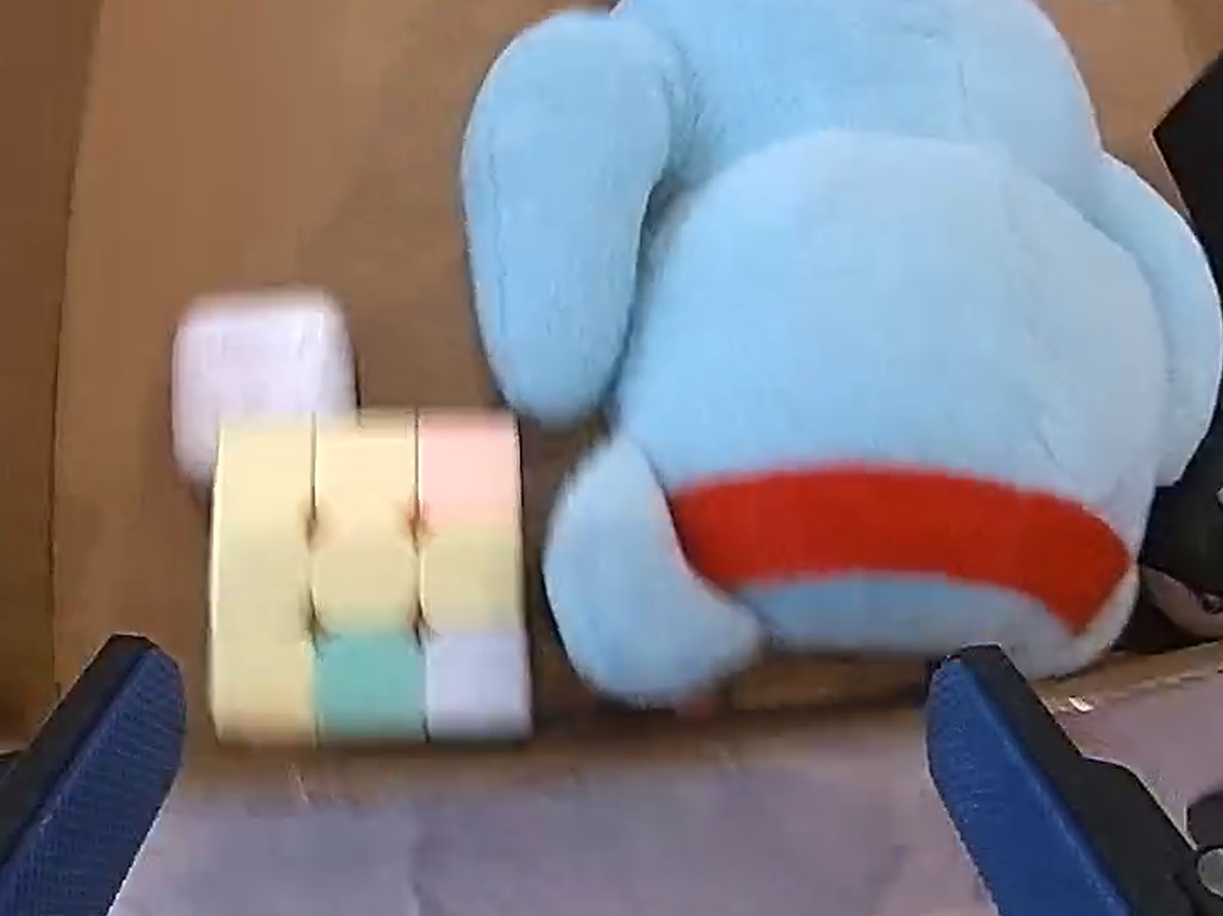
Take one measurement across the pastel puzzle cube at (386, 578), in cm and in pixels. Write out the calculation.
Physical size ≈ 5.6 cm
Opposite edges: (207, 581), (524, 576)
Size in pixels = √((524 − 207)² + (581 − 576)²) = 317 px
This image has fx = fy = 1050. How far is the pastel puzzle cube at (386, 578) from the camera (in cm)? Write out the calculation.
Depth = focal length × physical size ÷ size in pixels = 1050 × 5.6 ÷ 317 = 18.5 cm
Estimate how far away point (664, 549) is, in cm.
16.9
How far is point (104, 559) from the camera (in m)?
0.221
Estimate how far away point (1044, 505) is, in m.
0.164
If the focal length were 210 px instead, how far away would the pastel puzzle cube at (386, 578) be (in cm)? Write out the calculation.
Depth = focal length × physical size ÷ size in pixels = 210 × 5.6 ÷ 317 = 3.7 cm
